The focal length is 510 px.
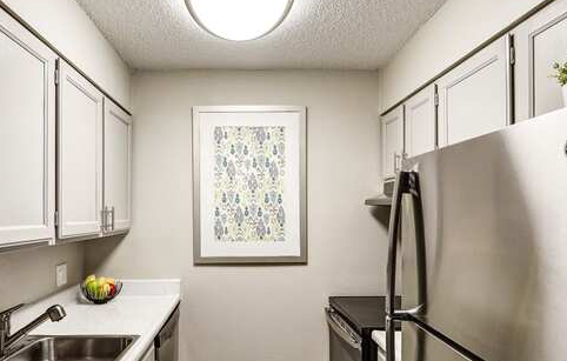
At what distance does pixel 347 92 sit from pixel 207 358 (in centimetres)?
203

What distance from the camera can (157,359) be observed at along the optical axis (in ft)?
8.25

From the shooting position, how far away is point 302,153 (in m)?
3.48

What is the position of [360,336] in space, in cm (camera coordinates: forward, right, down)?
(262, 38, 78)

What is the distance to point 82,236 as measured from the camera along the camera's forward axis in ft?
7.66

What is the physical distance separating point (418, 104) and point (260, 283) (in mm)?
1567

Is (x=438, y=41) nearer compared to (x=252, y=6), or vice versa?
(x=252, y=6)

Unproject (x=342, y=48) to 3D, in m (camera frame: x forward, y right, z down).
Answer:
(3.06, 0.35, -0.78)

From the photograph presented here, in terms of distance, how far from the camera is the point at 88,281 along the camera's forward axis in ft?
9.66

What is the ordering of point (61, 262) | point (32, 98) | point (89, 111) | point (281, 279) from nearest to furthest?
point (32, 98)
point (89, 111)
point (61, 262)
point (281, 279)

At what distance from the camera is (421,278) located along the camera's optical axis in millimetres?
1302

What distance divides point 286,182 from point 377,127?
0.73m

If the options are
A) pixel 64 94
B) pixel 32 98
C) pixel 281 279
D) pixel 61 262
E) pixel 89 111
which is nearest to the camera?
pixel 32 98

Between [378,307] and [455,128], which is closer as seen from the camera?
[455,128]

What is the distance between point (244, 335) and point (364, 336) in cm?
110

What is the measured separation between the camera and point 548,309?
833 millimetres

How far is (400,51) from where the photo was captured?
121 inches

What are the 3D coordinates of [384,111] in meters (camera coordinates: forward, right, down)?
(3.43, 0.66, -0.46)

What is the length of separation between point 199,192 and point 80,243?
0.84 m

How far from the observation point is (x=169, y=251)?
11.2 feet

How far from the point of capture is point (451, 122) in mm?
2276

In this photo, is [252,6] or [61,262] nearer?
[252,6]

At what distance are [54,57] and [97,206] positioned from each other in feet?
2.88
